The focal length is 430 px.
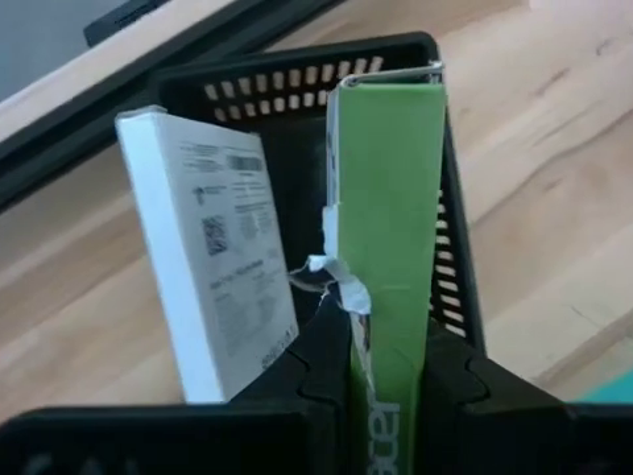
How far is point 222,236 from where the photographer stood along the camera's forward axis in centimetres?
15.1

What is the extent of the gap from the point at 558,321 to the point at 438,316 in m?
0.088

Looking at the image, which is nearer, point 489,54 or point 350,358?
point 350,358

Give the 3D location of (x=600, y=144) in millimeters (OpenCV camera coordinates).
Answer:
(157, -51, 230)

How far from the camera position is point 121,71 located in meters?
0.188

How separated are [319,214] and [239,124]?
0.190ft

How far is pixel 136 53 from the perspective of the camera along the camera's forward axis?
19.6 cm

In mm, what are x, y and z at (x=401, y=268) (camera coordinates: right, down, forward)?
(12, 5, 62)

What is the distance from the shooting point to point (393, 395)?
0.225ft

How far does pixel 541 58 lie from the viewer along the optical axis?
0.734ft

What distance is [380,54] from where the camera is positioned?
6.52 inches

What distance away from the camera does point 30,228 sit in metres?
0.204

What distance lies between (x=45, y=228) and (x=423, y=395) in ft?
0.654

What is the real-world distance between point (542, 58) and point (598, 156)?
6.2 centimetres

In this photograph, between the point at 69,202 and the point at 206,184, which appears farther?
the point at 69,202

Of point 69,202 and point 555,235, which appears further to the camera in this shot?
point 555,235

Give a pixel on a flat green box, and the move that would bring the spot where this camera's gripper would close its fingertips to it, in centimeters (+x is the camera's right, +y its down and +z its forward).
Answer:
(391, 251), offset (-0.3, -1.8, -4.7)

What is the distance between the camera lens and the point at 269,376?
6.7cm
